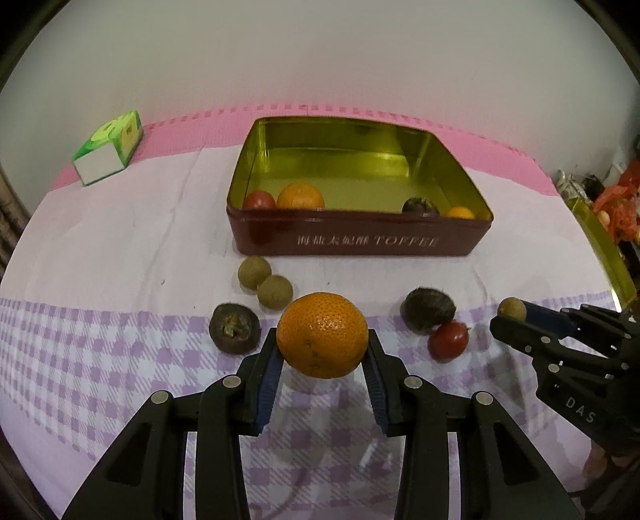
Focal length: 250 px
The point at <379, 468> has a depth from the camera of 119 mm.
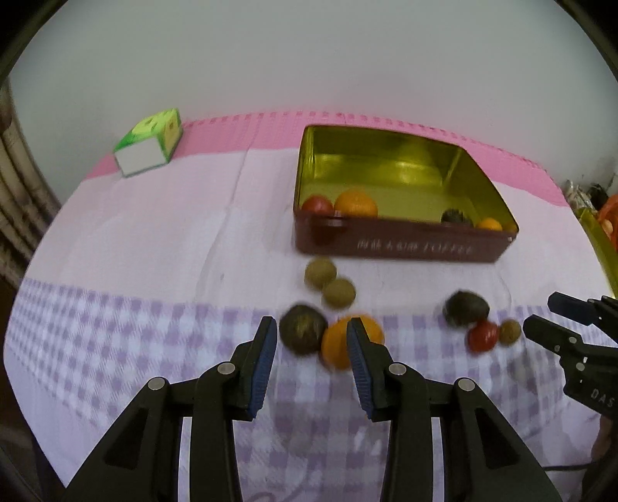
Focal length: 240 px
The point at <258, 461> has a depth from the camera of 119 mm.
